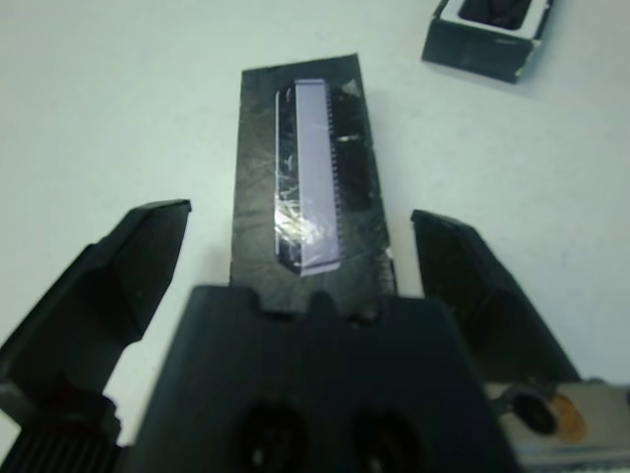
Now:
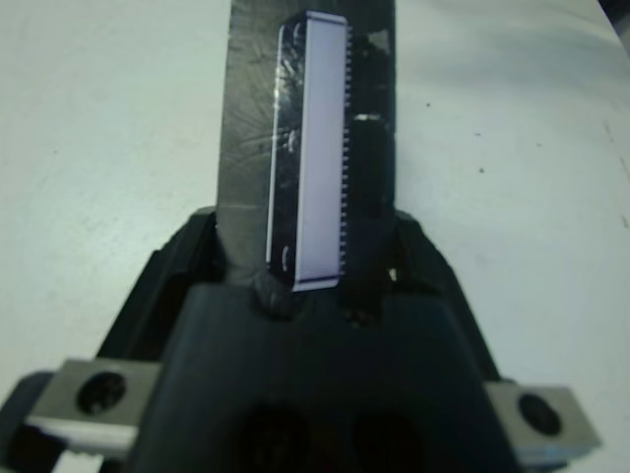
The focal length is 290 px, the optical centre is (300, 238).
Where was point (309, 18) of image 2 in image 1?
moved
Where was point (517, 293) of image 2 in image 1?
out of view
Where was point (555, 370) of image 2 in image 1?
out of view
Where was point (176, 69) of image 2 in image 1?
out of view
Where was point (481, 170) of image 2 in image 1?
out of view
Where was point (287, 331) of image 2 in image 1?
on the gripper
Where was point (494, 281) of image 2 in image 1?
out of view
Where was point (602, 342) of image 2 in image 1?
out of view
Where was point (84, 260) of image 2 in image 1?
hidden
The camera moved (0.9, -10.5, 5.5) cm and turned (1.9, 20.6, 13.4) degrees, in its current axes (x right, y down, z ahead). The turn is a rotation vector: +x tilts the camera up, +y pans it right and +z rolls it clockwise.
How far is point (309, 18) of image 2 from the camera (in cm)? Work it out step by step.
Same point in image 1: it moved, so can't triangulate
Depth by eye: about 10.5 cm
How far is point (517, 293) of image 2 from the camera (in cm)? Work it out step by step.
Same point in image 1: out of view, so can't triangulate
Depth by eye: about 14.4 cm
